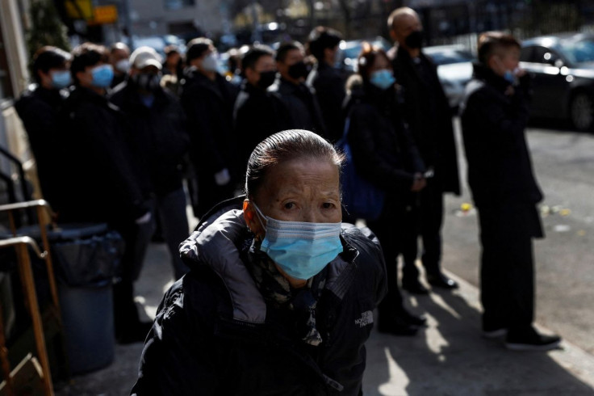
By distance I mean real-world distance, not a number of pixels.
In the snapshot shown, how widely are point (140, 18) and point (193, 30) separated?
5.91 metres

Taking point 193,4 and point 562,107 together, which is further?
point 193,4

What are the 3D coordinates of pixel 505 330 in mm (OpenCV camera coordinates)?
(1337, 851, 5129)

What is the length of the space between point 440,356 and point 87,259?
225 centimetres

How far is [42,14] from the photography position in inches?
500

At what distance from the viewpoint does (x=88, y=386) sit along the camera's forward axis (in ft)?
15.7

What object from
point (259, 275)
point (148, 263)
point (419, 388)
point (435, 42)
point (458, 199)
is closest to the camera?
point (259, 275)

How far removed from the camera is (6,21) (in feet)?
43.0

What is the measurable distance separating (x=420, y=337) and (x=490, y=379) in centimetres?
80

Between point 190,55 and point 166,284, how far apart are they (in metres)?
1.97

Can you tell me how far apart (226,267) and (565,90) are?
543 inches

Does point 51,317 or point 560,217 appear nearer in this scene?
point 51,317

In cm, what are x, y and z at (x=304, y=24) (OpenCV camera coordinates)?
(49, -1115, 5153)

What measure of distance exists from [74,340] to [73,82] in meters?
1.83

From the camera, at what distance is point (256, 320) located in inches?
78.5

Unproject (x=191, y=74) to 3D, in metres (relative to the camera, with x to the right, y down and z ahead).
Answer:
(-0.88, -1.03, 6.67)

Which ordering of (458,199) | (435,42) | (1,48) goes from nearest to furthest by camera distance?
1. (458,199)
2. (1,48)
3. (435,42)

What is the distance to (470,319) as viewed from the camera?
5.64m

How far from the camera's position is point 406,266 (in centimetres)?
623

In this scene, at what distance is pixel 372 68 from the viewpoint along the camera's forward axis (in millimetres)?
5371

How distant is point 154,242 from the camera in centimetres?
857

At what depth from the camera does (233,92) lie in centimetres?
735

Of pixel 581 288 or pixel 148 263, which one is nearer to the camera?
pixel 581 288
